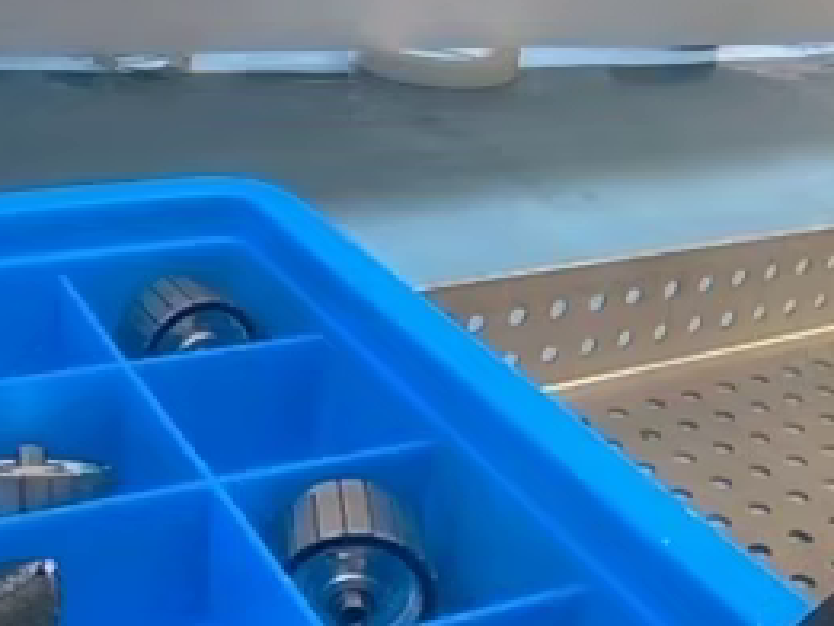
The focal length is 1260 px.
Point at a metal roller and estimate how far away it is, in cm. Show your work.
Position in the image: (174, 317)
Opposite edges: (126, 320), (236, 306)
Size in the image = √((236 − 126)² + (320 − 306)²) = 111 px
Actual size ≈ 3.0 cm
Distance from the camera = focal length × actual size ÷ size in the image = 1260 × 3.0 ÷ 111 = 34.1 cm
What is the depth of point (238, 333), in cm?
32.1
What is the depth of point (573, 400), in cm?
38.8
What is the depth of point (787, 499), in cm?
34.4
